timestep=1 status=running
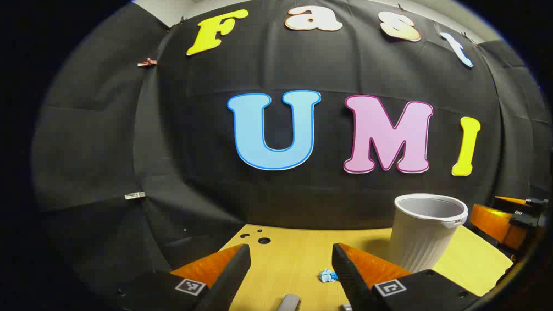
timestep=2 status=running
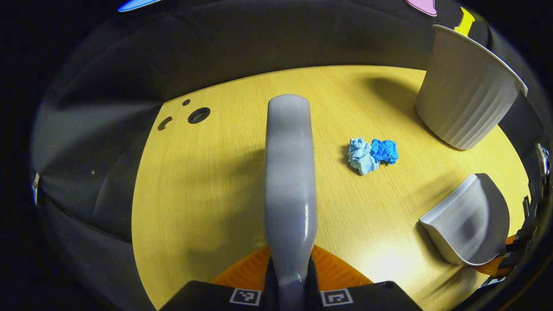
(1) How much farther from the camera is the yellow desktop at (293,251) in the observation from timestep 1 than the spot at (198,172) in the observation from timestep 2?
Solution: 30.0 cm
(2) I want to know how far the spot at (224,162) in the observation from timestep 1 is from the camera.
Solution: Approx. 66.3 cm
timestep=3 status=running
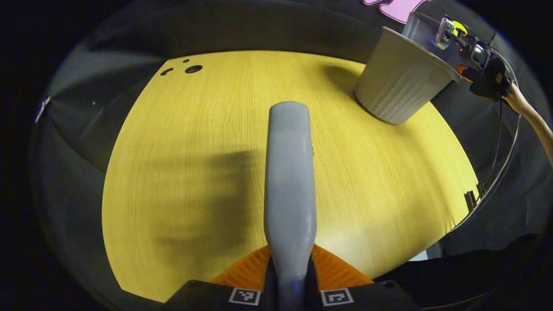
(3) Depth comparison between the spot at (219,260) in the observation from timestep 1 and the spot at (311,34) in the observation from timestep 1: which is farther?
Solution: The spot at (311,34) in the observation from timestep 1
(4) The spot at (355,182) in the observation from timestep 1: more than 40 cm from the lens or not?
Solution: Yes
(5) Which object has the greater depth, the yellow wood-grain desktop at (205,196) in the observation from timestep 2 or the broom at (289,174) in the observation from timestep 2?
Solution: The yellow wood-grain desktop
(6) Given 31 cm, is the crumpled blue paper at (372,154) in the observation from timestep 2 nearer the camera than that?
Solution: Yes
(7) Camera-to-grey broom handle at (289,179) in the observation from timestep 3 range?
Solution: Approx. 11.2 cm
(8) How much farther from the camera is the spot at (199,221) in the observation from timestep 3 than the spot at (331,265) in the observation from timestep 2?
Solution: 12.1 cm
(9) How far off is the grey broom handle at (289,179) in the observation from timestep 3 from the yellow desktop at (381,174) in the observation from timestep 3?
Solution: Approx. 25.8 cm
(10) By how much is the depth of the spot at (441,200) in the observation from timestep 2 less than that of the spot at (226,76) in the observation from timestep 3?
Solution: 21.9 cm
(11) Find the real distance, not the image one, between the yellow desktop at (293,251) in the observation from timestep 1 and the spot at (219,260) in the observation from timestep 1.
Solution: Approx. 55.9 cm
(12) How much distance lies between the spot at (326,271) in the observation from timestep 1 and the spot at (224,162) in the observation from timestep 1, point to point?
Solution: Approx. 56.2 cm
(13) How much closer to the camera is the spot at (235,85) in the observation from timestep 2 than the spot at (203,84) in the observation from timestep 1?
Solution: 21.7 cm
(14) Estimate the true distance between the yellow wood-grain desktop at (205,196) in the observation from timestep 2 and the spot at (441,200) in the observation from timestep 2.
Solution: Approx. 35.6 cm
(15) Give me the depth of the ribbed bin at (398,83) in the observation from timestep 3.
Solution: Approx. 26.6 cm
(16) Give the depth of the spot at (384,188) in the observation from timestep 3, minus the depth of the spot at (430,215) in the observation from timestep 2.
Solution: 10.9 cm
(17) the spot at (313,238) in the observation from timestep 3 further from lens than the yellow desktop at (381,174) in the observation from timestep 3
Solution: No
